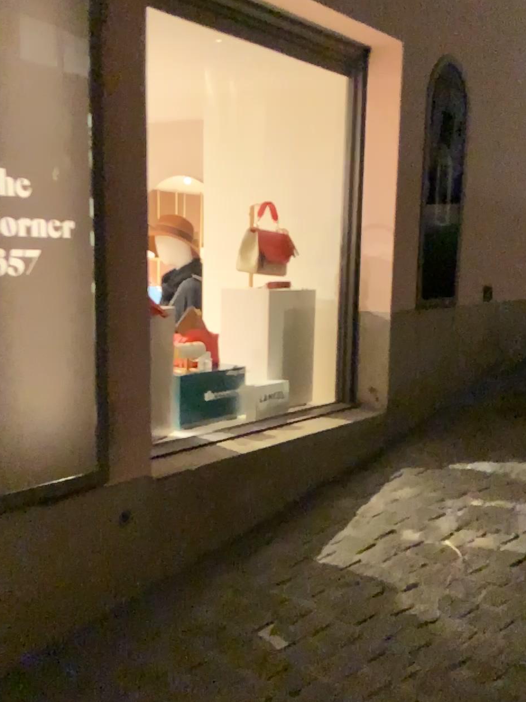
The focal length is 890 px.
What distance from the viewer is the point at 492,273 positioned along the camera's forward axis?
454 centimetres

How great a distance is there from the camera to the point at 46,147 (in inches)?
85.4

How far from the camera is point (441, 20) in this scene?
3857 millimetres

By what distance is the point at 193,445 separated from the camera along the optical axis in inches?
115

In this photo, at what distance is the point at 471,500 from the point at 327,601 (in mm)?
873

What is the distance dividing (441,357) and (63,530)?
2346 mm

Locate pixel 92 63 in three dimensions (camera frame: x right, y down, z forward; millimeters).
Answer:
(-424, -716, 2272)

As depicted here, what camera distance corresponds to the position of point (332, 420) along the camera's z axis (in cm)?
342

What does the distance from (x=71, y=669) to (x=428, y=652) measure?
2.93 ft

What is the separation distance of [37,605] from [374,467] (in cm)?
162

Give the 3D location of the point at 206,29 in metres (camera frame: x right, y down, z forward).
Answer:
(-0.19, -1.08, 3.05)

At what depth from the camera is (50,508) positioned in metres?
2.27

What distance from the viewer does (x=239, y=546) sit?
112 inches

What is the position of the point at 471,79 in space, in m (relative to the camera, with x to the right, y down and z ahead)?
(0.98, -1.27, 4.21)

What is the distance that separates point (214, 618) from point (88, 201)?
45.5 inches

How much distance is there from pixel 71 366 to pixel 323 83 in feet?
6.74

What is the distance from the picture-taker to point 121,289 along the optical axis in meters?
2.41

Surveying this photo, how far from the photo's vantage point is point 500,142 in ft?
14.8
